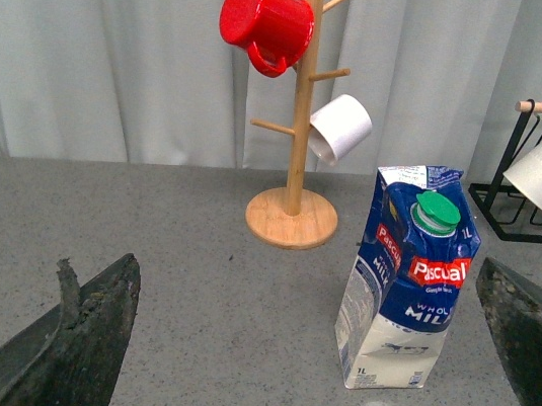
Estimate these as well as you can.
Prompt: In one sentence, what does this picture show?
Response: It shows a Pascual carton and a wooden stand holding mugs on a grey surface, seen from between two dark gripper fingers.

Prompt: which one is more distant the spot at (419, 403) or the spot at (521, 213)
Format: JSON
Response: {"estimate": "spot at (521, 213)"}

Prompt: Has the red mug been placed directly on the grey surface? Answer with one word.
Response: No

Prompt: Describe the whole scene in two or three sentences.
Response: A wooden mug stand with a red mug and a white mug hanging on it stands on a grey speckled surface, with a pale curtain behind it. In front of it to the right is a blue and white Pascual carton with a green cap, and a black rack with something white on it is partly visible at the right edge. Two dark gripper fingers reach in from the lower left and right.

Prompt: How far does the spot at (432, 122) sit from the milk at pixel (409, 296), in centimetres? Format: JSON
Response: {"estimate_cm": 44.2}

Prompt: Pick the nearer of the spot at (121, 52) and the milk at pixel (409, 296). Format: JSON
Response: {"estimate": "milk at pixel (409, 296)"}

